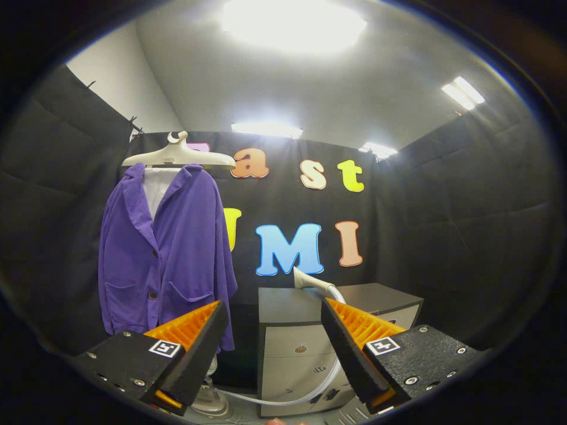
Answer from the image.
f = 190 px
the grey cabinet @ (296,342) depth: 0.37 m.
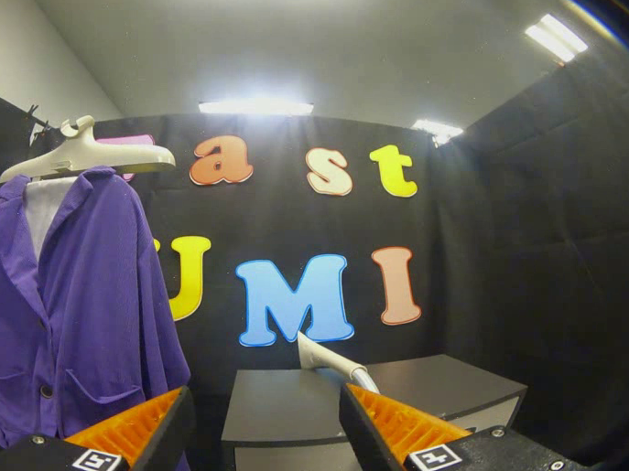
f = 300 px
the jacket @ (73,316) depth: 0.28 m.
